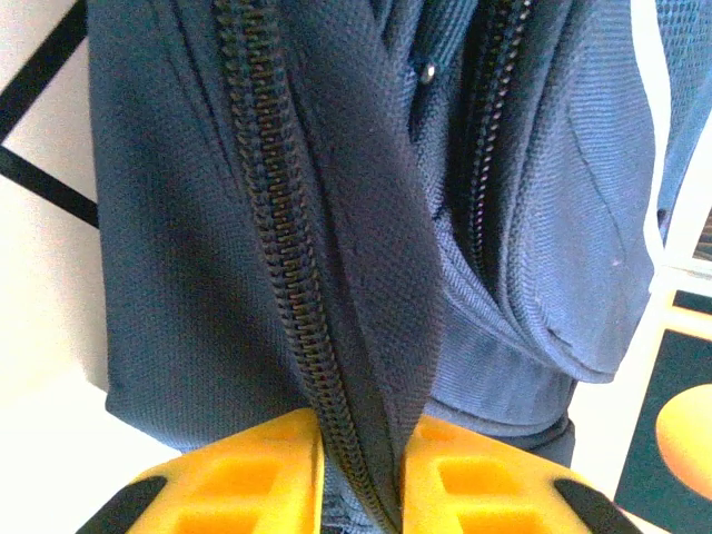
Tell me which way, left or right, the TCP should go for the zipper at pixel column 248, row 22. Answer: left
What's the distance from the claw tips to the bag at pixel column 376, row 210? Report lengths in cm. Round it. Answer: Around 5cm to the bag at pixel column 376, row 210.
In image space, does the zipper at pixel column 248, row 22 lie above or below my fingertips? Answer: The zipper at pixel column 248, row 22 appears above the fingertips in the camera image.
